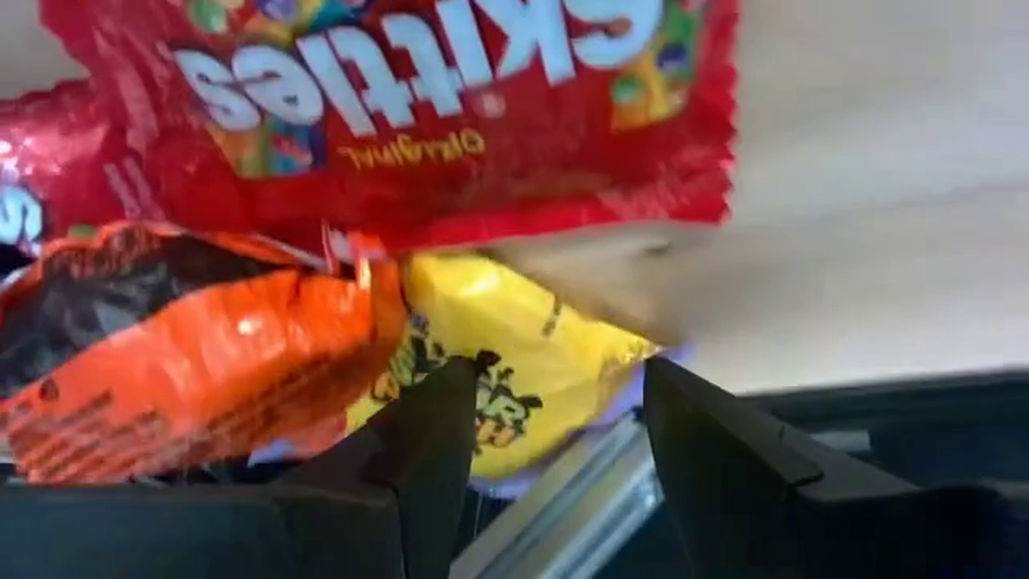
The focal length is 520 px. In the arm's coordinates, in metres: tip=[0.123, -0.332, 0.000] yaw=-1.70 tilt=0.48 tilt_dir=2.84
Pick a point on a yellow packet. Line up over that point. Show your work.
Yellow packet: pixel (500, 362)
Going straight down, the gripper lands at: (566, 380)
Gap right in the image ≈ -0.014 m
Gap up in the image ≈ 0.005 m
Image right, in the arm's axes = (cos(yaw), sin(yaw)) = (cos(-1.70), sin(-1.70)) = (-0.129, -0.992)
Image up, in the arm's axes = (-sin(yaw), cos(yaw)) = (0.992, -0.129)
Move = gap right * image right + gap up * image up = -0.014 * (-0.129, -0.992) + 0.005 * (0.992, -0.129) = (0.007, 0.013) m
Target = tip + move = (0.123, -0.332) + (0.007, 0.013) = (0.130, -0.319) m
Length of the move = sqrt(0.007^2 + 0.013^2) = 0.015 m
Lined up before the move (within 0.02 m)? 0.015 < 0.02, so yes
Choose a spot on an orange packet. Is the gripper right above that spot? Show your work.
Orange packet: pixel (195, 362)
Going straight down, the gripper lands at: (566, 380)
Gap right in the image ≈ -0.052 m
Gap up in the image ≈ 0.036 m
Image right, in the arm's axes = (cos(yaw), sin(yaw)) = (cos(-1.70), sin(-1.70)) = (-0.129, -0.992)
Image up, in the arm's axes = (-sin(yaw), cos(yaw)) = (0.992, -0.129)
Move = gap right * image right + gap up * image up = -0.052 * (-0.129, -0.992) + 0.036 * (0.992, -0.129) = (0.042, 0.047) m
Target = tip + move = (0.123, -0.332) + (0.042, 0.047) = (0.165, -0.285) m
Length of the move = sqrt(0.042^2 + 0.047^2) = 0.063 m
Lined up (within 0.02 m)? 0.063 >= 0.02, so no
